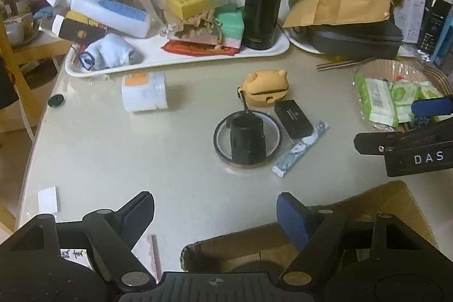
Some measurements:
- Looking from the camera, where would a wedge on the wet-wipe packs near x=380, y=102 stop it from drifting sideways into the white jar near x=144, y=92, left or right?
= left
- Pushing the wet-wipe packs near x=380, y=102 rightward: does that bring it nearer the image centre?
= no
- In photo terms, if a rope tied to the white jar near x=144, y=92 is pulled rightwards, does the white jar near x=144, y=92 move toward the centre or away from the centre?
= toward the centre
